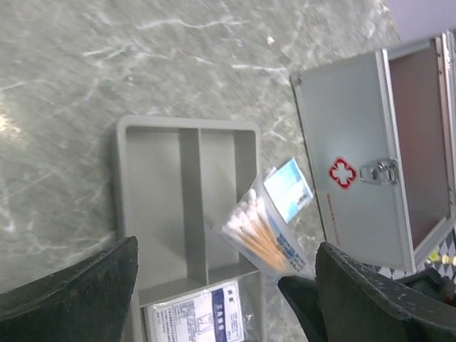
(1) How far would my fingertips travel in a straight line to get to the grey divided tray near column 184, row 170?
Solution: 7.4 inches
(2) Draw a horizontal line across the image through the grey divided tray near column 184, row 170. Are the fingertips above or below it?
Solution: below
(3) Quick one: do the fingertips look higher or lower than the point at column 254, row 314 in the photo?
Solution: higher
